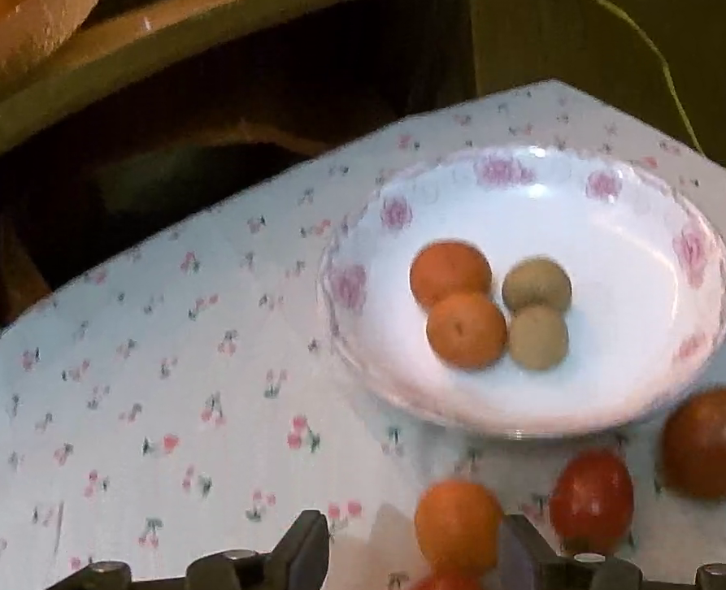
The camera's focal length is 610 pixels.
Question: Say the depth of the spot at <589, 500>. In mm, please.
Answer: 176

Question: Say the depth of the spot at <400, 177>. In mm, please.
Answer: 308

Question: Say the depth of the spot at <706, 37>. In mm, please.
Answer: 468

